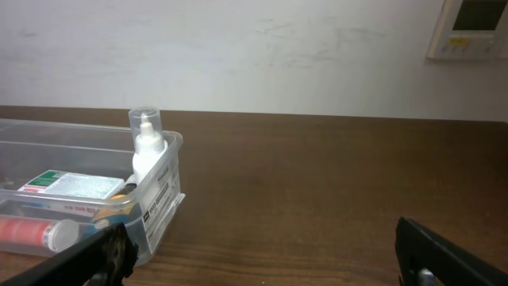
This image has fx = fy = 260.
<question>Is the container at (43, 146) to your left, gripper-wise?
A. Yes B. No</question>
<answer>A</answer>
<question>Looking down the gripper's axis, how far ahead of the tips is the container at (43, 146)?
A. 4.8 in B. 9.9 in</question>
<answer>B</answer>
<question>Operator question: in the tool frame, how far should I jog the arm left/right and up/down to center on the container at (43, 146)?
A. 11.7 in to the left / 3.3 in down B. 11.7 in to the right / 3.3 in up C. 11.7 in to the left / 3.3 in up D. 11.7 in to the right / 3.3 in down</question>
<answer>A</answer>
